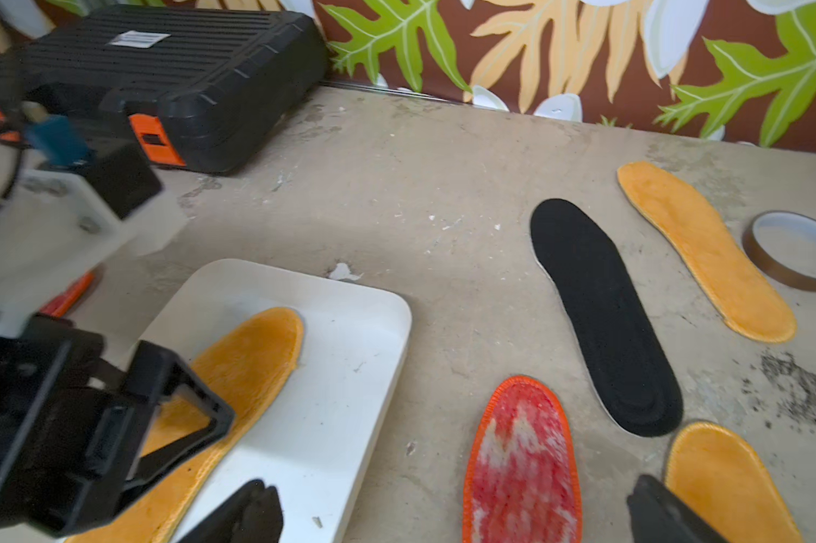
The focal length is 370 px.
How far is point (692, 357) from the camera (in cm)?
29.7
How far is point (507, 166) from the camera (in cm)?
44.7
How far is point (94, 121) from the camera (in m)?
0.399
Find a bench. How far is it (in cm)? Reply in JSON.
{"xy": [436, 189], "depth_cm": 42.3}
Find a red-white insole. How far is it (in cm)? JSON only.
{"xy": [522, 490], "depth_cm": 23.5}
